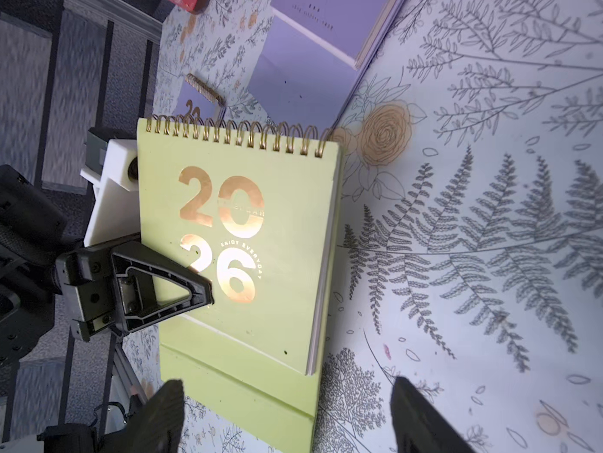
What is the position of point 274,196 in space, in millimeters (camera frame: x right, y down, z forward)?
(-16, -16, 165)

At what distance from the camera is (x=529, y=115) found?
14.3 cm

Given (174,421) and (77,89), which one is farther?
(77,89)

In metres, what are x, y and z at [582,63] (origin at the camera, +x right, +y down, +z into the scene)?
(0.119, -0.065, 0.132)

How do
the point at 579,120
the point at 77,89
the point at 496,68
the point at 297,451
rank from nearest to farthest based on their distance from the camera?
the point at 579,120
the point at 496,68
the point at 297,451
the point at 77,89

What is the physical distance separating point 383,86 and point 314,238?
11.5 cm

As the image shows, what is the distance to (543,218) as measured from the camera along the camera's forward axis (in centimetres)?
13.5

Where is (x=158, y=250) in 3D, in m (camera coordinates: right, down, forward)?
(-0.110, 0.017, 0.213)

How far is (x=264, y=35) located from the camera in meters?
0.320

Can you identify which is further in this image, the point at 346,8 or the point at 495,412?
the point at 346,8

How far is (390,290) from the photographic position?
0.183 meters

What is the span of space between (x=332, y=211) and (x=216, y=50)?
1.209ft

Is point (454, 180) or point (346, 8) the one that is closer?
point (454, 180)

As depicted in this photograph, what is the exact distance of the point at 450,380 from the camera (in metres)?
0.154

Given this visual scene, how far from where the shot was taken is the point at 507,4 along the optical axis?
154 mm

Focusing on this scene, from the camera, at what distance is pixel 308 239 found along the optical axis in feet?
0.530

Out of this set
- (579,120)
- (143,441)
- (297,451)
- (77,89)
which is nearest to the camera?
(143,441)

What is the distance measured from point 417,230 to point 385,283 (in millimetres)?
36

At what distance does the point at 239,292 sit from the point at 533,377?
155mm

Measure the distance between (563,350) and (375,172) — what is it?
12.4cm

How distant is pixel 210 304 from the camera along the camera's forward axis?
0.672ft

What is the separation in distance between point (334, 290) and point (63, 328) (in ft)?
2.368

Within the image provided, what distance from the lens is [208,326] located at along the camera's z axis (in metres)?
0.214
